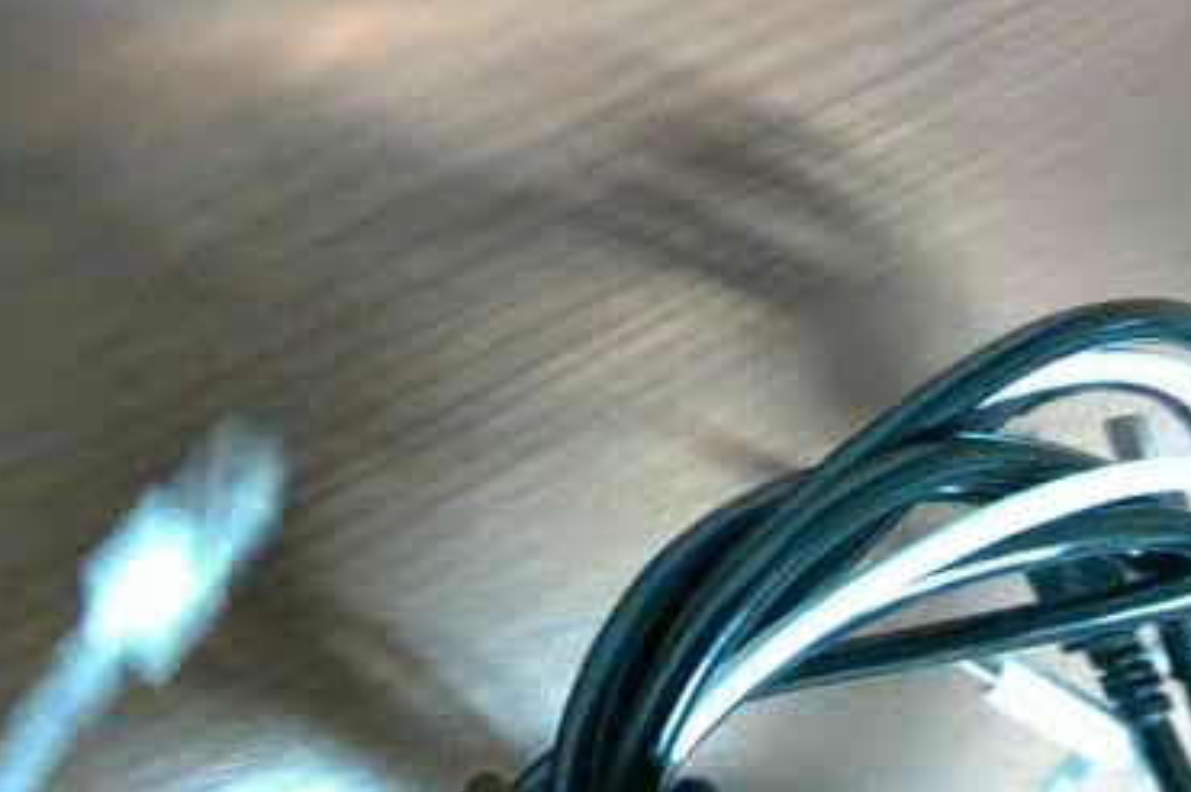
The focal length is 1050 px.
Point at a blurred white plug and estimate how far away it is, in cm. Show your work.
Position in the image: (191, 539)
Opposite edges: (100, 654), (273, 438)
Apparent size = sqrt((273 - 100)^2 + (654 - 438)^2) = 277 px
Actual size: about 3.5 cm
Distance from the camera = focal length * actual size / apparent size = 1050 * 3.5 / 277 = 13.3 cm
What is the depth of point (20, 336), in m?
0.130
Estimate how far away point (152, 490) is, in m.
0.135
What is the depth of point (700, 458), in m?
0.163
